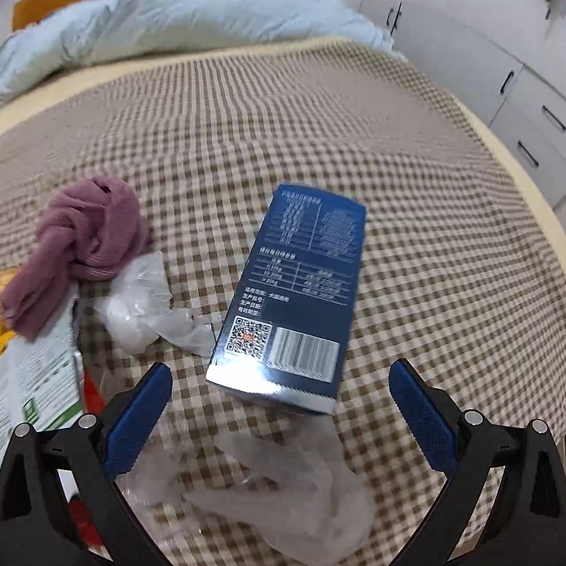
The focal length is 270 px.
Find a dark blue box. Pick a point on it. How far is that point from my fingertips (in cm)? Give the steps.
Where the fingertips would meet: at (283, 360), depth ≈ 12.9 cm
Dark blue box: at (281, 344), depth ≈ 11.0 cm
Forward = object depth - fingertip depth = 11.0 - 12.9 = -1.9 cm
Right of the fingertips ≈ -0.1 cm
Down from the fingertips ≈ -1.2 cm
Total distance = √(forward² + right² + down²) = √((-1.9)² + (-0.1)² + (-1.2)²) = 2.2 cm
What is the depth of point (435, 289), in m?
0.200
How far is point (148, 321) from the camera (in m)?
0.141
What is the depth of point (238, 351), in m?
0.107
